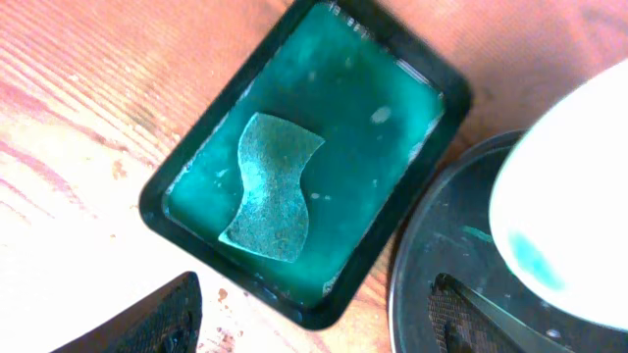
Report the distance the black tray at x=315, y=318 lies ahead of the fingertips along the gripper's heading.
132mm

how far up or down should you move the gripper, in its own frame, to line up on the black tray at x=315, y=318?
170mm down

